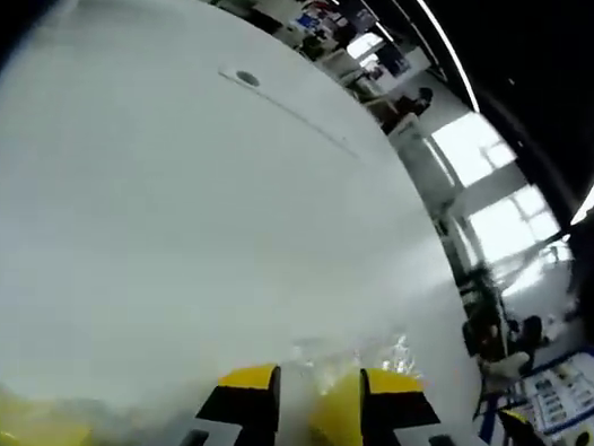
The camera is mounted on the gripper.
Find the distance between the surface at <136, 224> and the camera.
(a) 10.8 cm
(b) 22.6 cm
-> a
depth from camera for the surface at <242, 166>
(a) 13.6 cm
(b) 9.6 cm
(c) 19.2 cm
-> c
From this vantage point, how far off is the surface at <269, 194>?
(a) 12.8 cm
(b) 19.7 cm
-> b
Checking: how far is the surface at <238, 58> from my camera right now?
(a) 16.0 cm
(b) 32.6 cm
-> b
Which is farther out, the surface at <229, 113> or the surface at <250, 269>?
(a) the surface at <250, 269>
(b) the surface at <229, 113>
-> b
